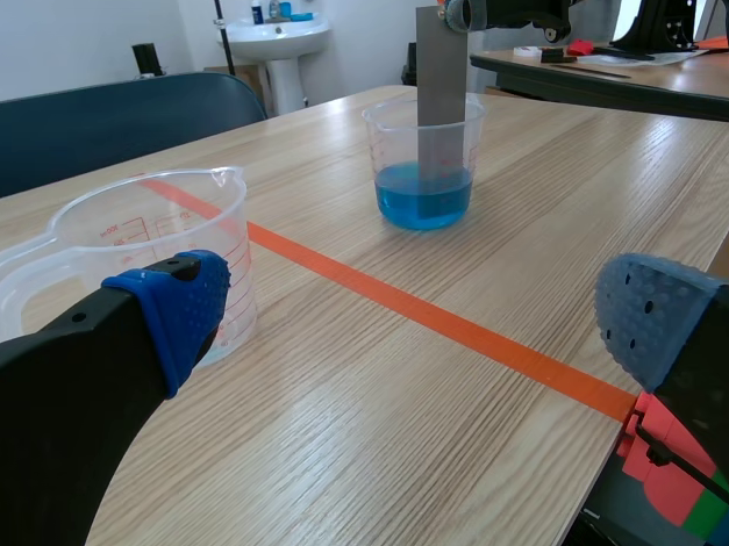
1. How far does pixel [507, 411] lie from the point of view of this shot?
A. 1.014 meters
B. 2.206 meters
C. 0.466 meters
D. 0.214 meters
D
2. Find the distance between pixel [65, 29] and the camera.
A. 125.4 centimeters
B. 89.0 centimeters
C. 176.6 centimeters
C
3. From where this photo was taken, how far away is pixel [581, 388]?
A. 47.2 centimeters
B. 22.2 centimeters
B
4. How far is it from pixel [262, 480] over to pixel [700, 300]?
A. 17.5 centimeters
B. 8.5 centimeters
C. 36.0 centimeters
A
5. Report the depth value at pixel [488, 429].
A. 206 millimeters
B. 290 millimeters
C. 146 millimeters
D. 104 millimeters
A
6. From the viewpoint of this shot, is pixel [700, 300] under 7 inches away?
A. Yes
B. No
A
